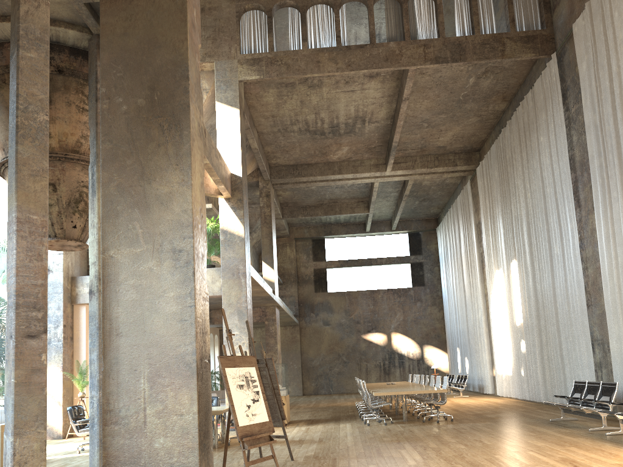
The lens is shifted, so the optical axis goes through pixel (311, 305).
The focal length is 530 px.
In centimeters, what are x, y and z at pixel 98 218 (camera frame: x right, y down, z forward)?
(-294, -121, 739)

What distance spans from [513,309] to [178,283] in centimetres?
1360

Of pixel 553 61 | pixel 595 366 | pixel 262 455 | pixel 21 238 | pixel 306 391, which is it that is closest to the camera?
pixel 21 238

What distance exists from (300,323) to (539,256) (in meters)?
16.7

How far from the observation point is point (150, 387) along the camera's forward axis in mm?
5963

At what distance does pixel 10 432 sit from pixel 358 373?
81.1ft

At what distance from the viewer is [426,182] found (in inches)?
934

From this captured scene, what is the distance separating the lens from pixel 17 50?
5.71m

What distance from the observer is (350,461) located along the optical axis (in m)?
7.68

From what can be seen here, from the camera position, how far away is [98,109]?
299 inches

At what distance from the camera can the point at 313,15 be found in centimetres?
1411

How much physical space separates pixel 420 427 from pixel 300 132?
36.6ft

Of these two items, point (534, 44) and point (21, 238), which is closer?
point (21, 238)

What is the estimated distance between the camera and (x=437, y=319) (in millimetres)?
29325

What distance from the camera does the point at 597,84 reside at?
11.0m

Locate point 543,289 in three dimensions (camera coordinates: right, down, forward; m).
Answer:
(6.31, -0.44, 14.53)

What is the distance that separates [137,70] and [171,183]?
1486mm

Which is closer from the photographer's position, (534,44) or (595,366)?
(595,366)

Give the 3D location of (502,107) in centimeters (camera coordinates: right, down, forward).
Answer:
(611, -634, 1713)

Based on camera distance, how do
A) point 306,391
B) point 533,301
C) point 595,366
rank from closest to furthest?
point 595,366
point 533,301
point 306,391

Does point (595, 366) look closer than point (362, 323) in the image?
Yes

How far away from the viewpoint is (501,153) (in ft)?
57.4

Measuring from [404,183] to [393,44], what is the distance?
9.97 meters
